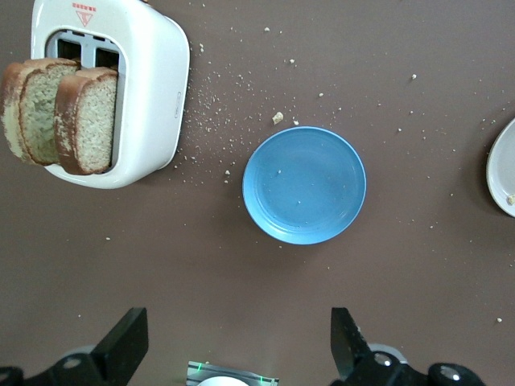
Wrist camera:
Operator: If the toaster gets towed away from the middle of the image, which side goes last, left or right?
Robot: Right
Operator: If a spotlight crossed the photo starting at the right edge, would it light the toaster after or before lighting the centre?
Robot: After
